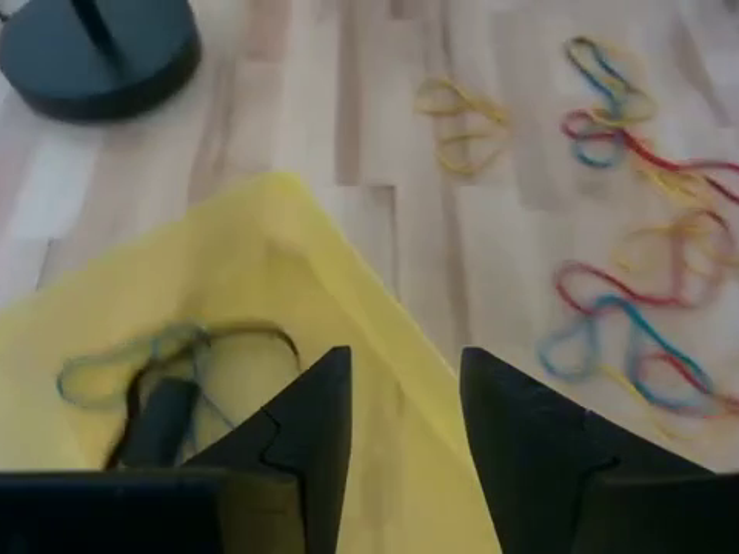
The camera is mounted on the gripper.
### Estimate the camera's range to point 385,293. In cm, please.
24.7 cm

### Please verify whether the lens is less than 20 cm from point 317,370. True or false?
true

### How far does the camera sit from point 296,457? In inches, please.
2.4 in

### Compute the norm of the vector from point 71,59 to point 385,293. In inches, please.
12.5 in

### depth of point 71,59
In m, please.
0.374 m

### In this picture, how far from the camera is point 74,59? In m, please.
0.374 m

